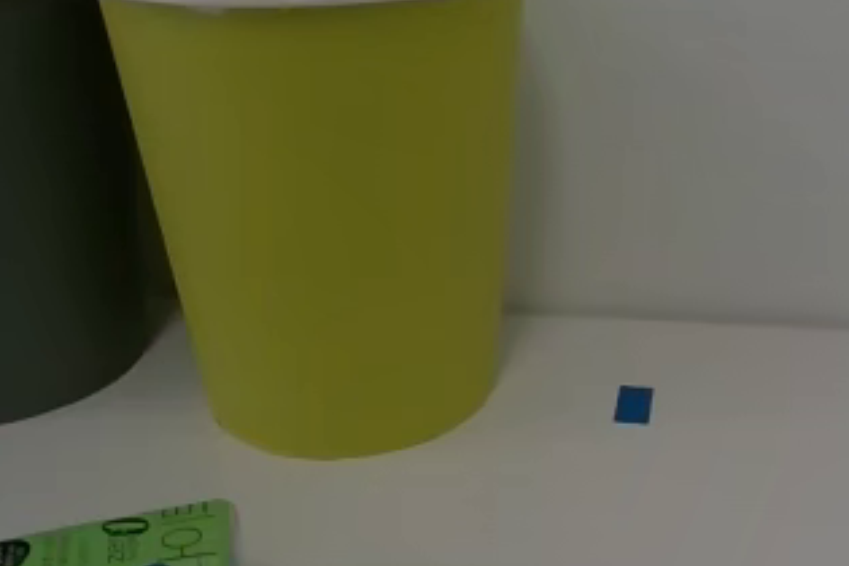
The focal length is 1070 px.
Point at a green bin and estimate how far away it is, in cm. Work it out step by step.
Position in the image: (332, 227)
Edges: (155, 201), (511, 192)
Size in pixels = √((511 - 155)² + (201 - 192)²) = 356 px
Physical size ≈ 16.8 cm
Depth = focal length · physical size / size in pixels = 1070 · 16.8 / 356 = 50.5 cm
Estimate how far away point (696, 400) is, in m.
0.580
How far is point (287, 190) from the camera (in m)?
0.451
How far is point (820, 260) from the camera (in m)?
0.643
